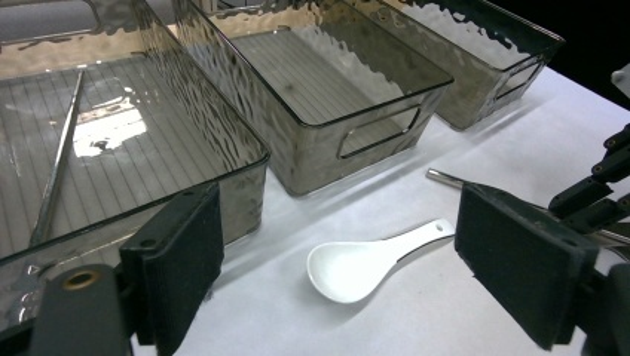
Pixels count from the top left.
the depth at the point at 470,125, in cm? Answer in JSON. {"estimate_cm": 34.6}
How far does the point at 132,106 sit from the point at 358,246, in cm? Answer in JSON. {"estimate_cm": 23.7}
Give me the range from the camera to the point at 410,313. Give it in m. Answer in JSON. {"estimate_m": 0.211}
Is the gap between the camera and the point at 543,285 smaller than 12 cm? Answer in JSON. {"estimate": true}
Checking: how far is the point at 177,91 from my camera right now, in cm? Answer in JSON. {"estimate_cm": 29.5}
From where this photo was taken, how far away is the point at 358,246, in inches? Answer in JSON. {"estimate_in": 9.0}
